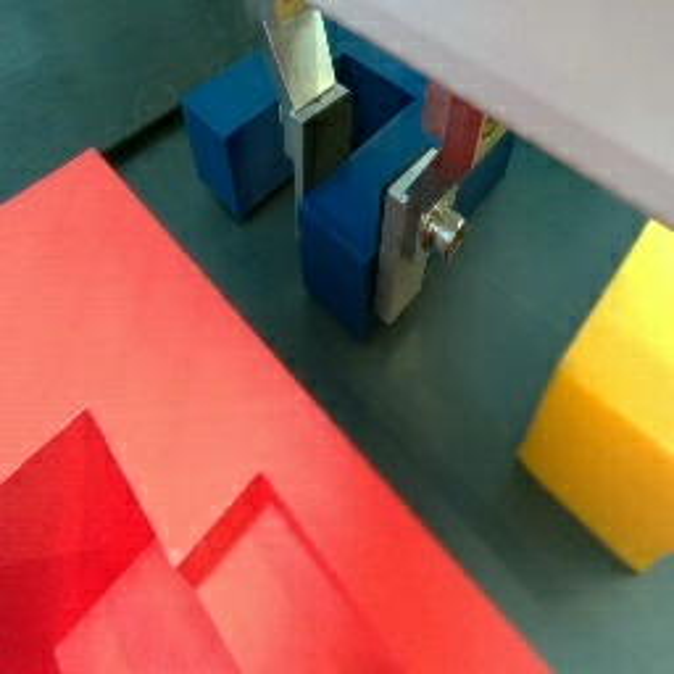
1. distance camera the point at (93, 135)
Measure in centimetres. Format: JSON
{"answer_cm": 20.0}
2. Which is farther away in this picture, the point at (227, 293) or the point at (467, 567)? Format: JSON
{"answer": "point at (227, 293)"}
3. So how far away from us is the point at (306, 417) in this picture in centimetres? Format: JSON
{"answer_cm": 7.3}
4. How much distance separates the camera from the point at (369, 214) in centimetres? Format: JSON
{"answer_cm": 14.5}
